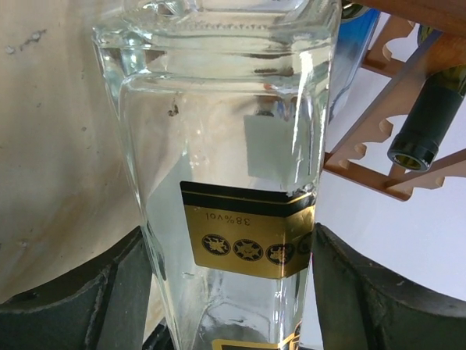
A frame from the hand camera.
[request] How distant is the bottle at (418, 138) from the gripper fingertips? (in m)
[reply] ~0.158 m.
